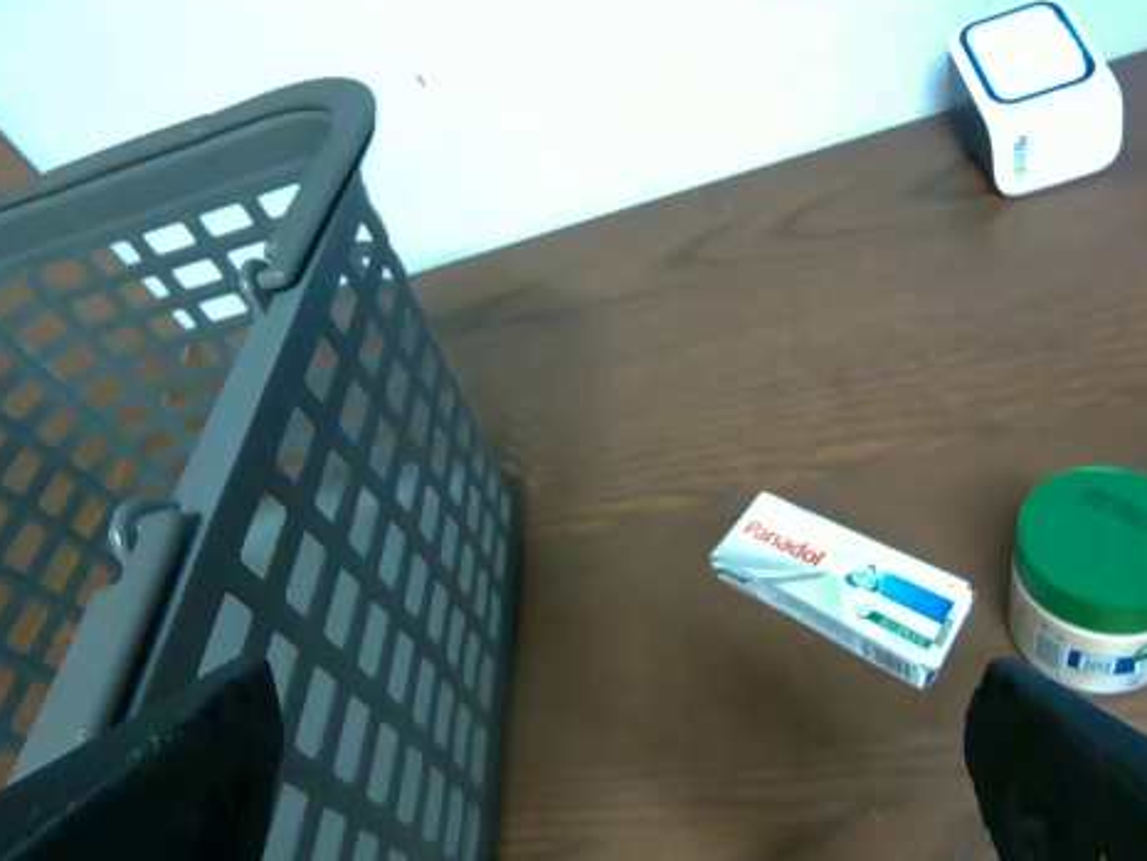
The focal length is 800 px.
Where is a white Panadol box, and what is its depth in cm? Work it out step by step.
Position in the image: (834, 578)
Endpoints: (732, 530), (953, 640)
Span in the image = sqrt((953 - 732)^2 + (640 - 530)^2) = 247 px
Real span: about 12.1 cm
Distance from the camera = focal length * real span / span in the image = 800 * 12.1 / 247 = 39.2 cm
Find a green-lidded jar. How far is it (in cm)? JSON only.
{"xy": [1108, 548], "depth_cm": 30.8}
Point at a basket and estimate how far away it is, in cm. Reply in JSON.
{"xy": [151, 408], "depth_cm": 46.3}
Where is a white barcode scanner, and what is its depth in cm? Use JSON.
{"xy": [1039, 97], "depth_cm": 54.1}
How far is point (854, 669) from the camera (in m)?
0.392
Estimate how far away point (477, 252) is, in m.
0.757
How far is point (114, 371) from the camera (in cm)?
44.4
